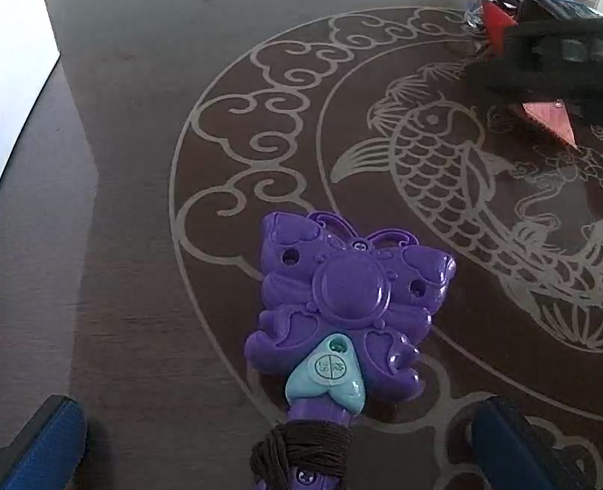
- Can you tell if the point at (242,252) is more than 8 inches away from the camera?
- No
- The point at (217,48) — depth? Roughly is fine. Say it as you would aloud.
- Nine inches
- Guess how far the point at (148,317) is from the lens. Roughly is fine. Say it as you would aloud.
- Five inches
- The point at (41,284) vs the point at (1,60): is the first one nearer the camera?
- Yes
